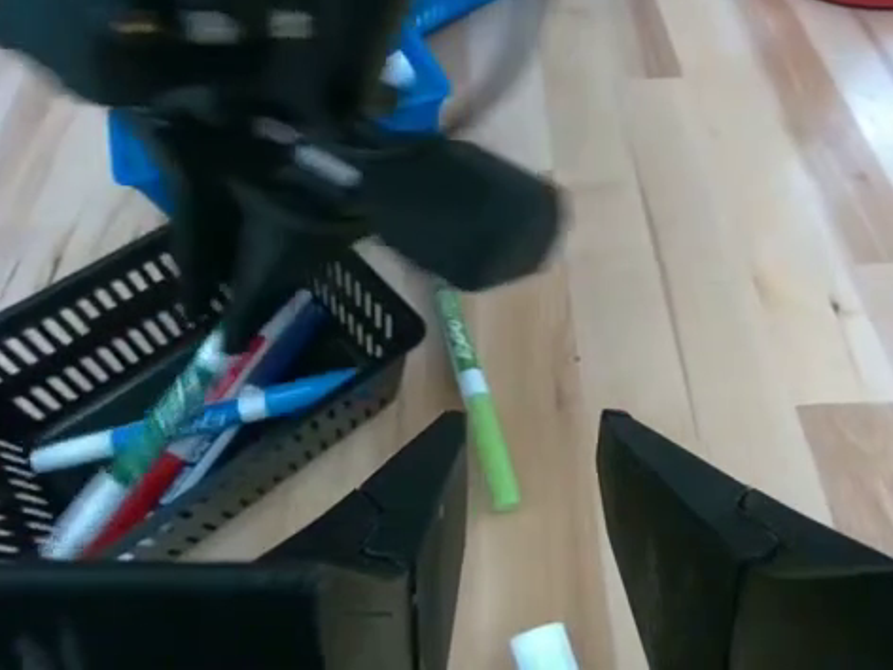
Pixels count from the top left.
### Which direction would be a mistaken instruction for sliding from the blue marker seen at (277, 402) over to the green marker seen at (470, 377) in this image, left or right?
left

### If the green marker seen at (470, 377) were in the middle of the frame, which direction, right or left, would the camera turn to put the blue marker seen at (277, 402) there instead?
left

